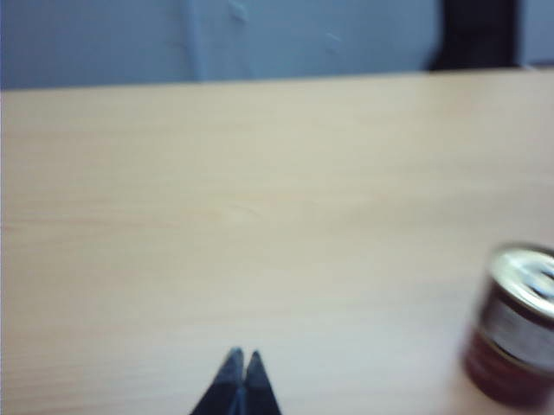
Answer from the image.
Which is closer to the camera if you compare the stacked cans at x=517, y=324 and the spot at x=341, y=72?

stacked cans at x=517, y=324

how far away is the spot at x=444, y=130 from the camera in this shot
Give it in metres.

0.537

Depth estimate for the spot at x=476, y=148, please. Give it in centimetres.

49.2

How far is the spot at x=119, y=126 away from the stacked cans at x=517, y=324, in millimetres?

509

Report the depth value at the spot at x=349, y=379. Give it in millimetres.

237

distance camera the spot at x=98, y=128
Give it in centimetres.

53.2

